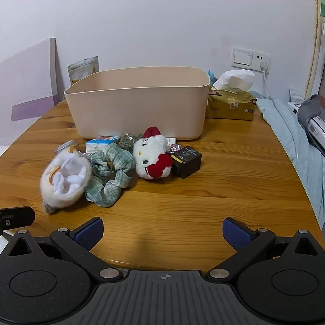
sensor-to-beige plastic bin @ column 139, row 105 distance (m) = 0.310
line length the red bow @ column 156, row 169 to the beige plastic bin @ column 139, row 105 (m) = 0.125
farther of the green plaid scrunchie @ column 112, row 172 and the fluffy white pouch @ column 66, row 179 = green plaid scrunchie
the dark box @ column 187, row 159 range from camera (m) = 0.279
